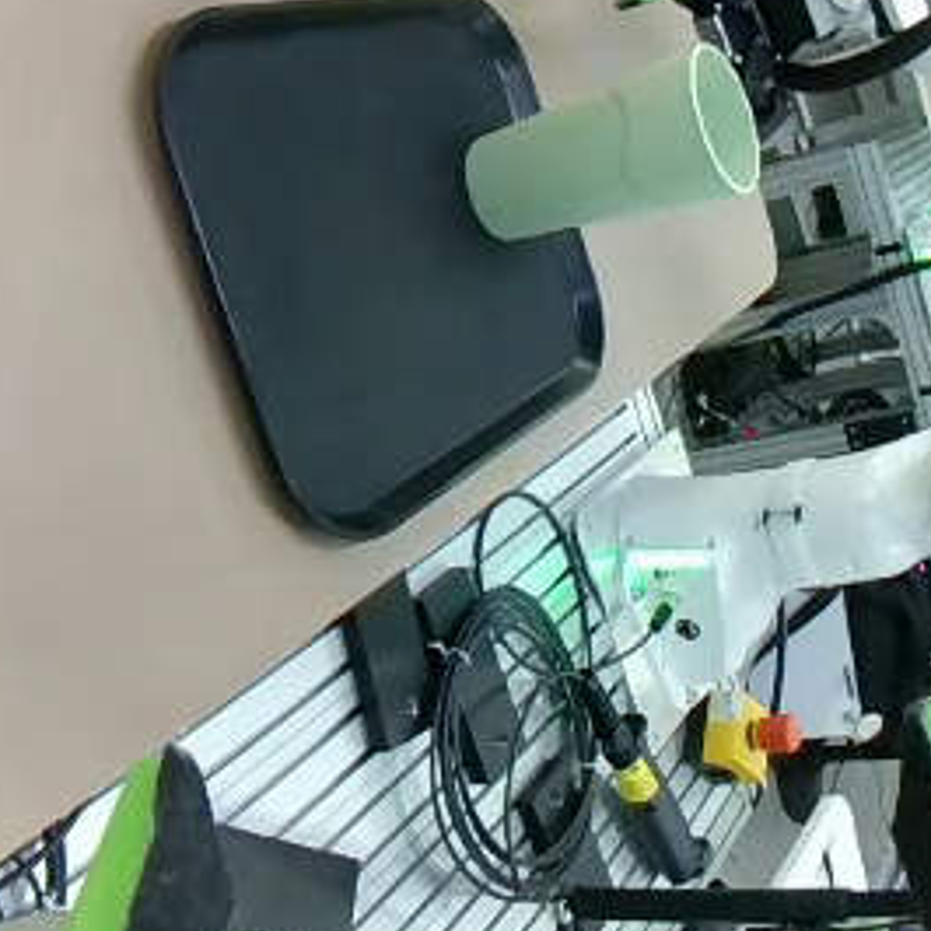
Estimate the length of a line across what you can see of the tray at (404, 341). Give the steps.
Physical size: about 26.4 cm
Edges: (309, 3), (463, 472)
Size in the image = sqrt((463 - 309)^2 + (472 - 3)^2) = 494 px
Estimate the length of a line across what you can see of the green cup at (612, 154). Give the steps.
Physical size: about 17.0 cm
Edges: (475, 201), (747, 110)
Size in the image = sqrt((747 - 475)^2 + (201 - 110)^2) = 287 px
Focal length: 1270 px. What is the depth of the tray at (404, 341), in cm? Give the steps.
Depth = focal length * physical size / size in the image = 1270 * 26.4 / 494 = 67.9 cm
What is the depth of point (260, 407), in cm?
55.8
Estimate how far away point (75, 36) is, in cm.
51.9
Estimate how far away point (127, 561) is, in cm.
49.4
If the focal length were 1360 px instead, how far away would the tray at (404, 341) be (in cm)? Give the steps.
Depth = focal length * physical size / size in the image = 1360 * 26.4 / 494 = 72.7 cm
